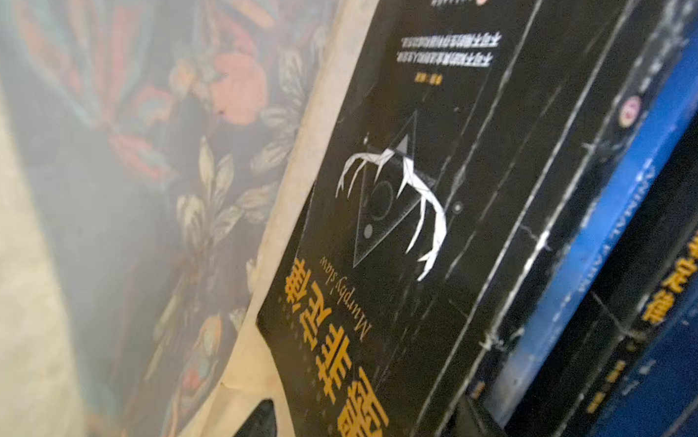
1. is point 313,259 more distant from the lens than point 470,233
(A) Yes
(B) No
(A)
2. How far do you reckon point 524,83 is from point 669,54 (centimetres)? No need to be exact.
3 centimeters
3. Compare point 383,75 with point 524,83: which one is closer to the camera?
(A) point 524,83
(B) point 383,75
(A)
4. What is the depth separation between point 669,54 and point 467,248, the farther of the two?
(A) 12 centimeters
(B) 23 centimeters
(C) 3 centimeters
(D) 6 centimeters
(C)
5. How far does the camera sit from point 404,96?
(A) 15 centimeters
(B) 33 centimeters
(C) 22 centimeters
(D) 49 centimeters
(A)
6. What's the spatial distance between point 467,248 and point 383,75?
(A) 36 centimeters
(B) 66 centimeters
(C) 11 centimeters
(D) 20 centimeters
(C)
